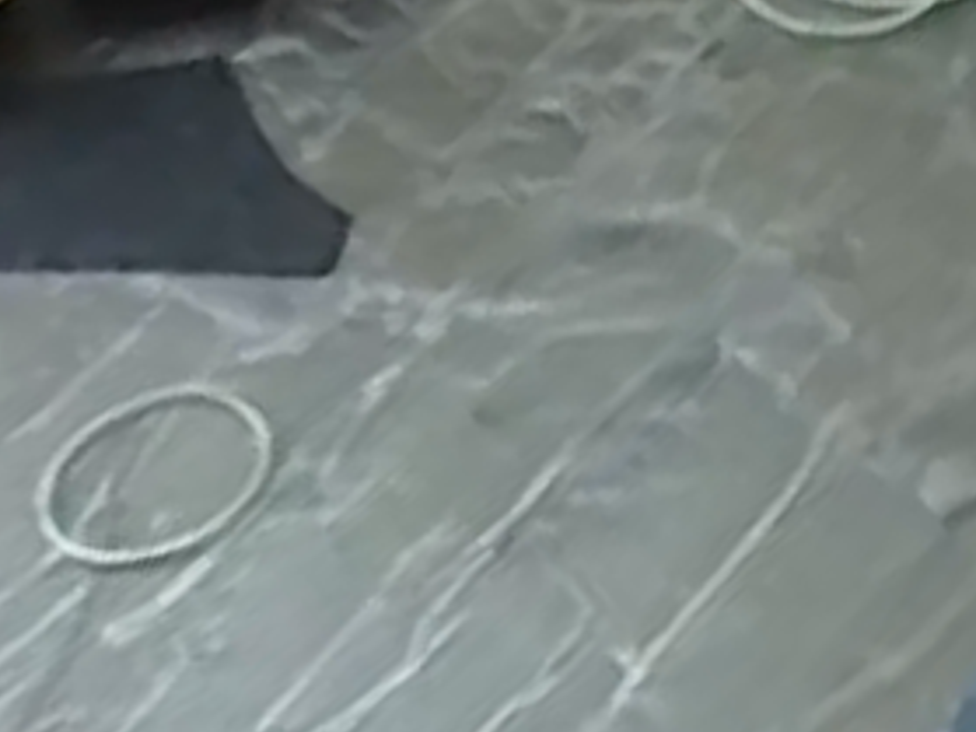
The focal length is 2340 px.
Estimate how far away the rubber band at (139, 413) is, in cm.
49.7
